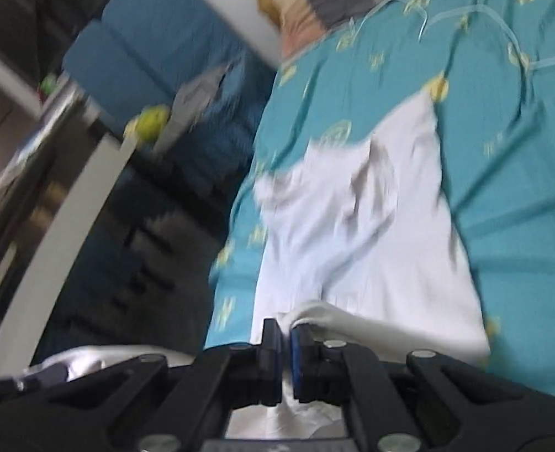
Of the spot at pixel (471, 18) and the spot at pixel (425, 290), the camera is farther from the spot at pixel (471, 18).
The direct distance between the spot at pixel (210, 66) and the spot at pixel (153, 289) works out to 96.3 centimetres.
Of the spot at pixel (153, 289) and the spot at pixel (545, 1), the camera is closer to the spot at pixel (545, 1).
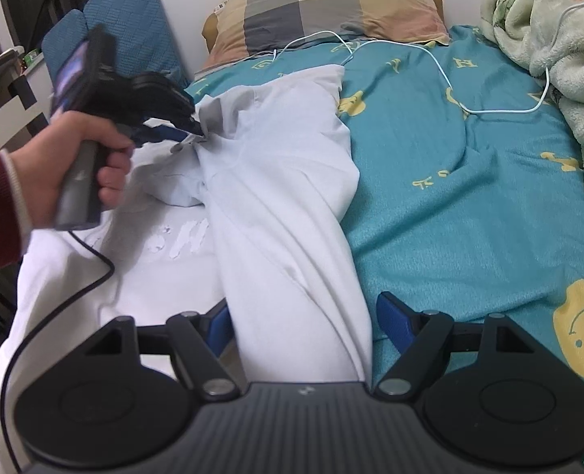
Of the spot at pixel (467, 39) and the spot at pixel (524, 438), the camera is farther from the spot at pixel (467, 39).
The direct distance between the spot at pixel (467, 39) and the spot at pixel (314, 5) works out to 43.3 centimetres.
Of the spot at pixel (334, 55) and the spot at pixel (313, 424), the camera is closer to the spot at pixel (313, 424).
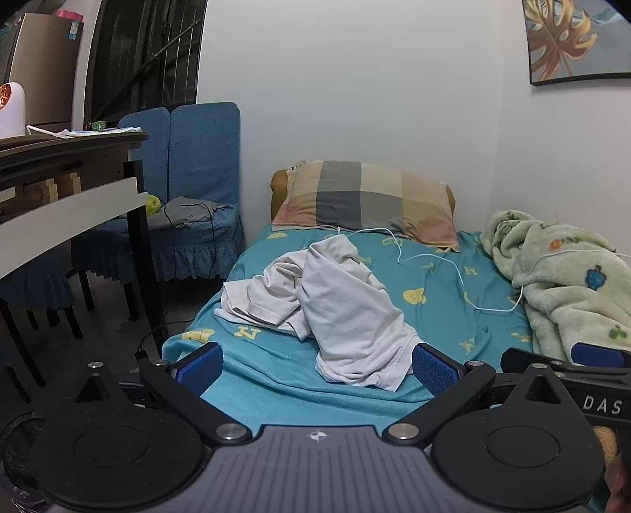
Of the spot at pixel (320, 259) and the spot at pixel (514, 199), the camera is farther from the spot at pixel (514, 199).
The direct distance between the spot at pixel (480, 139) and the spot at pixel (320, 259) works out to 131.5 centimetres.
